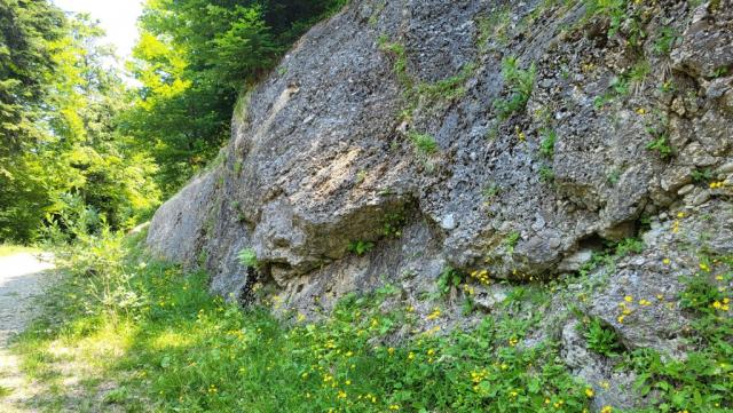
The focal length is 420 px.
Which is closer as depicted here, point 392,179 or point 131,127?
point 392,179

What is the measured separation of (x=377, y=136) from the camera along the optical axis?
609 centimetres

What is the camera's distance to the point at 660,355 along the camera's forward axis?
2.74m

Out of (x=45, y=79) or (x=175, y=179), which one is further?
(x=45, y=79)

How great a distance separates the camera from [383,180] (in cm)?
566

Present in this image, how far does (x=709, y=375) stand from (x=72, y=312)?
9.17 metres

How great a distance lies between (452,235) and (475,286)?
596 millimetres

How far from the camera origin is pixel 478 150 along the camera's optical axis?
189 inches

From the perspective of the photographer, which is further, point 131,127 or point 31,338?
point 131,127

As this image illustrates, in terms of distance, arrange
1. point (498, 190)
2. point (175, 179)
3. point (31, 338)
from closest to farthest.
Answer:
1. point (498, 190)
2. point (31, 338)
3. point (175, 179)

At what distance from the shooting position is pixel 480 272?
429cm

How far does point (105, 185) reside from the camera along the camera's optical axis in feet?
69.1

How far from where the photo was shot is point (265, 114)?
26.1 feet

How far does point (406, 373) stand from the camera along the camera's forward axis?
3.88 meters

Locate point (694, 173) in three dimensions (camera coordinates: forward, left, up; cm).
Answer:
(319, -248, 25)

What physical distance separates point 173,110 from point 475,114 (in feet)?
28.0

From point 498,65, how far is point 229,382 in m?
4.82

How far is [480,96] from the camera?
5.10m

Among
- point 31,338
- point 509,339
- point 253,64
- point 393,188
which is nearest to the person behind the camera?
point 509,339

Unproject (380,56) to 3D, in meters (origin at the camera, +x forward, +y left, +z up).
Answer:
(6.71, -0.23, 2.39)

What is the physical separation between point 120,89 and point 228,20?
18171 millimetres

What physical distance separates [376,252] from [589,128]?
297cm

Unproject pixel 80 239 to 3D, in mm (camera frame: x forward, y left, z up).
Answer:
(7156, 4845, -563)
